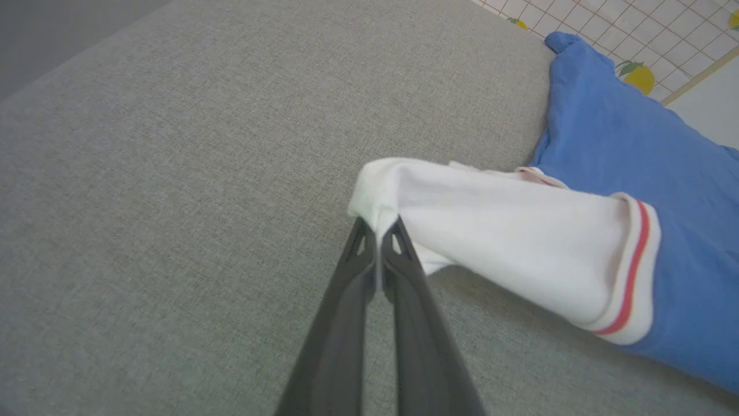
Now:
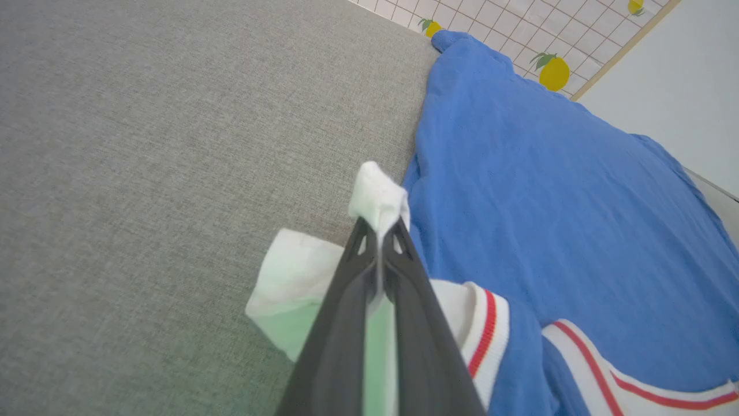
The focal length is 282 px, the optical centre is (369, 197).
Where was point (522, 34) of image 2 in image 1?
[609, 40]
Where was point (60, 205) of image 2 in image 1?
[319, 134]
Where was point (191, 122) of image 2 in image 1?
[389, 88]
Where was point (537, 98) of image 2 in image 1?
[640, 100]
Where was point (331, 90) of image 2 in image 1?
[479, 74]
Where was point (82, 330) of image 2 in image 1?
[347, 215]
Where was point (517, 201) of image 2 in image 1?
[628, 181]
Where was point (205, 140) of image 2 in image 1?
[401, 102]
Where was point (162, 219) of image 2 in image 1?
[385, 152]
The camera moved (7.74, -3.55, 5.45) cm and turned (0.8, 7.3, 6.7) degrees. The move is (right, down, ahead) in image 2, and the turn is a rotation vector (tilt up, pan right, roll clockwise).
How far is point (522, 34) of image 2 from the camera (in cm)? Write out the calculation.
Match in image 1: (609, 40)
Lens distortion: too large to triangulate
Depth by eye ≈ 68.7 cm
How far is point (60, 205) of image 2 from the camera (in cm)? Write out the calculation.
Match in image 1: (319, 134)
Lens distortion: too large to triangulate
Depth by eye ≈ 11.5 cm
